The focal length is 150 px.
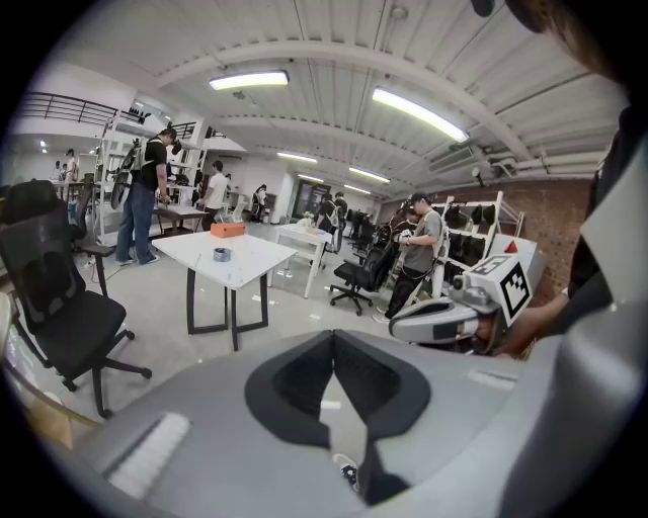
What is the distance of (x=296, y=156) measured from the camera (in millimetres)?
3896

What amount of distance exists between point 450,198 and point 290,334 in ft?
9.846

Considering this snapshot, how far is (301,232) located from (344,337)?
1.776 metres

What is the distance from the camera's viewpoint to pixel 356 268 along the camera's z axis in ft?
6.288

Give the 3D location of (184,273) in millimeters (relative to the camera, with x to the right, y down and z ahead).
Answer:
(-1748, 212, 1484)

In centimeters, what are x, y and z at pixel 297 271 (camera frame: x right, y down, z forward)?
(-50.2, 25.9, 258.5)

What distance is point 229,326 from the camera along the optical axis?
111.2 cm

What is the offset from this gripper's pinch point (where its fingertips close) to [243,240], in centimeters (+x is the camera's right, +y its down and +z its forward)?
(-63.5, -17.7, 96.1)

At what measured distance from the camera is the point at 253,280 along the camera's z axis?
2.048ft

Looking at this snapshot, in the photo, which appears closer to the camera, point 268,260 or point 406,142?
point 268,260

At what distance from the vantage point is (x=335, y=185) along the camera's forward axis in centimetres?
491.2

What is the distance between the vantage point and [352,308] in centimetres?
199.7

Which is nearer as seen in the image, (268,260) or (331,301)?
(268,260)

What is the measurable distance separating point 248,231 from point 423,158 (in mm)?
4636

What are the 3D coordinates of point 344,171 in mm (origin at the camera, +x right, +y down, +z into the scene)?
(610, -2843, 4689)

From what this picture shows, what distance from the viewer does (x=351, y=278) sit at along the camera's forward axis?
192.0cm

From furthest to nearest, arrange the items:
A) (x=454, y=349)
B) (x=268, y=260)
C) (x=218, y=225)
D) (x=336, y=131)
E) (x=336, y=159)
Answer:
(x=336, y=159)
(x=336, y=131)
(x=218, y=225)
(x=268, y=260)
(x=454, y=349)

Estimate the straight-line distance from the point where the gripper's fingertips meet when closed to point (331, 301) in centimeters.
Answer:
191.0

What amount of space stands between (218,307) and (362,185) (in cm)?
515.6

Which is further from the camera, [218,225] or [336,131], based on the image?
[336,131]

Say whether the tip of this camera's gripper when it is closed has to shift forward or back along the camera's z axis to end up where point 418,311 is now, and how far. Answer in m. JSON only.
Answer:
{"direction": "forward", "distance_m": 0.089}

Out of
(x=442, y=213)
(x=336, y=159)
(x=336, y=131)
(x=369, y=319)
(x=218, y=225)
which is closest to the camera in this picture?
(x=218, y=225)

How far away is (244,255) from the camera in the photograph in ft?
2.675

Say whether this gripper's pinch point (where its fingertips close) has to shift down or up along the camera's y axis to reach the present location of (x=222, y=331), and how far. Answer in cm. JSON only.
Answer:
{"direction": "down", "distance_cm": 55.9}

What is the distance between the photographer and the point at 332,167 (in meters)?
4.679

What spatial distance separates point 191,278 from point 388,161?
453.8 cm

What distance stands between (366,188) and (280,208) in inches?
119.96
